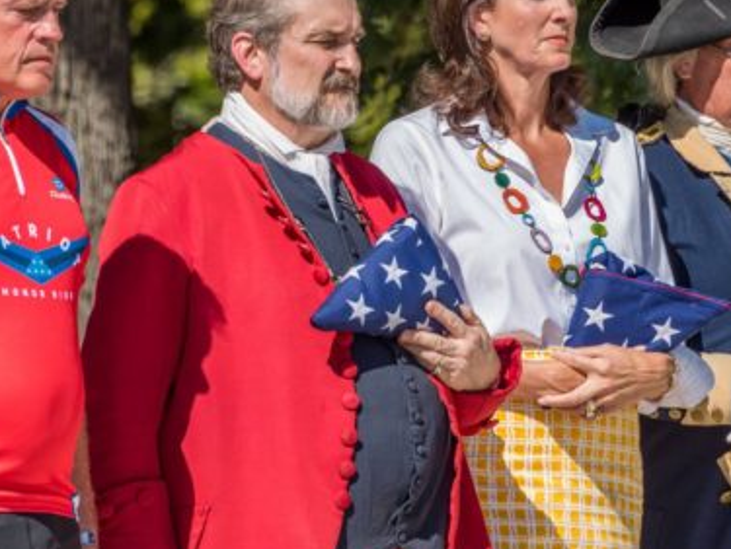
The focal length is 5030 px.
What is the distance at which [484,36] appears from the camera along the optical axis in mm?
10797

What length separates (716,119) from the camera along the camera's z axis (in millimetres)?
11502

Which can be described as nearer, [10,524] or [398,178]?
[10,524]

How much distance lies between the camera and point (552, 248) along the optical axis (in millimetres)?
10361

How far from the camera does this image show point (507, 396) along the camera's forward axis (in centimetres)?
985

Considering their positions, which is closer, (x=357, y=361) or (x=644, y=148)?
(x=357, y=361)

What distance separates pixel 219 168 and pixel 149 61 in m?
12.5

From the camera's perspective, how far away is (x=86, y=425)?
910 centimetres

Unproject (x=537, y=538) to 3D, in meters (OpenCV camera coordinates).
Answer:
(0.35, 0.53, 10.17)

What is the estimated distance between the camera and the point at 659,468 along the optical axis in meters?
11.1

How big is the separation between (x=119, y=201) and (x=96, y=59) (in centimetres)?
526

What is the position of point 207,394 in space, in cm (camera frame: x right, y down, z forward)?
(-29, 22, 912)

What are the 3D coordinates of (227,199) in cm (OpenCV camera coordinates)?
(-26, -14, 937)

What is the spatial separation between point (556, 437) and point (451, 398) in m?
0.87

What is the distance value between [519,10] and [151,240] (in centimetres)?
172

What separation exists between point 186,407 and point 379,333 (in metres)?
0.38

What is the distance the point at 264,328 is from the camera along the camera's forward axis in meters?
9.16

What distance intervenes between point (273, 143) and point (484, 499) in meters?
0.98

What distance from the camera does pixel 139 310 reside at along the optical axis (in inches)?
357

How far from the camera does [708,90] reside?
11510mm

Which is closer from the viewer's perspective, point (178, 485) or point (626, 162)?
point (178, 485)
